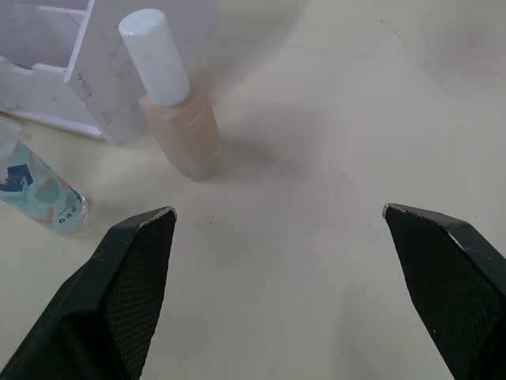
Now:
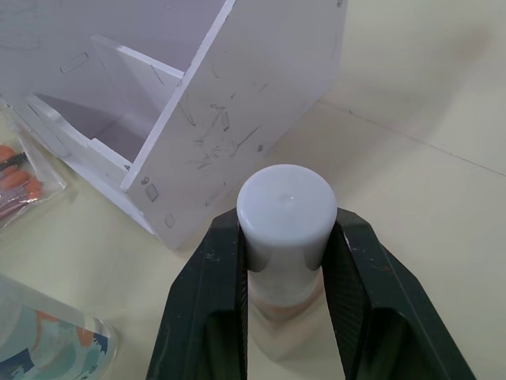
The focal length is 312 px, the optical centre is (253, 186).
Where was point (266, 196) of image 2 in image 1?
[138, 23]
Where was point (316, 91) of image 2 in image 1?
[201, 27]
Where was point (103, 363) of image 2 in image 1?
[80, 211]
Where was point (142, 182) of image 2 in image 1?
[78, 78]
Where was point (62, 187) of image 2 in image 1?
[19, 132]
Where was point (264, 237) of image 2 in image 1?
[138, 34]
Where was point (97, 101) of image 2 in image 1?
[31, 61]
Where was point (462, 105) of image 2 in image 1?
[304, 16]
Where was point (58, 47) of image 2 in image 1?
out of view
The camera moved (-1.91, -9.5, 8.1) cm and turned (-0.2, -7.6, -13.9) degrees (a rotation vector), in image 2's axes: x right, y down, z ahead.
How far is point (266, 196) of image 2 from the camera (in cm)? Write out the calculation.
Same point in image 1: (138, 23)
Lens distortion: small
Corrected for the turn = (138, 23) rotated by (0.2, 7.6, 13.9) degrees = (223, 9)
Parallax in y = 9 − 196 = -187 px
Pixels from centre = 9 − 186 = -177 px
Depth = (focal length × move down − pixels from centre × move ahead) / parallax = (312 × (-9.5) − (-177) × 8.1) / (-187) = (-2964 − (-1433.7)) / (-187) = -1530.3 / (-187) = 8.2 cm
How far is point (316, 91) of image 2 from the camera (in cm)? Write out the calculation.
Same point in image 1: (201, 27)
Lens distortion: small
Corrected for the turn = (201, 27) rotated by (0.2, 7.6, 13.9) degrees = (282, 24)
Parallax in y = 24 − 91 = -67 px
Pixels from centre = 24 − 186 = -162 px
Depth = (focal length × move down − pixels from centre × move ahead) / parallax = (312 × (-9.5) − (-162) × 8.1) / (-67) = (-2964 − (-1312.2)) / (-67) = -1651.8 / (-67) = 24.7 cm
